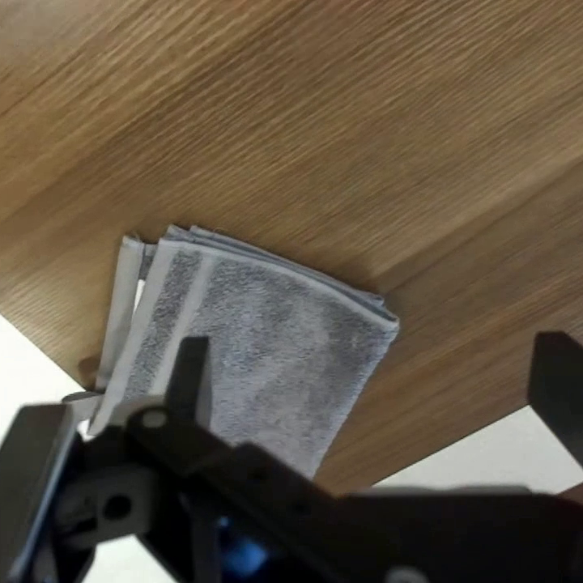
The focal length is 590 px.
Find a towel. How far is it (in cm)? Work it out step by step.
Position in the image: (273, 349)
Endpoints: (108, 322), (370, 375)
Size in pixels = √((370 - 108)² + (375 - 322)²) = 267 px
Physical size ≈ 17.7 cm
Depth = focal length · physical size / size in pixels = 590 · 17.7 / 267 = 39.1 cm
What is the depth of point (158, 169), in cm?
35.4
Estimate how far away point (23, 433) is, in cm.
10.6
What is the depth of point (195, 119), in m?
0.341
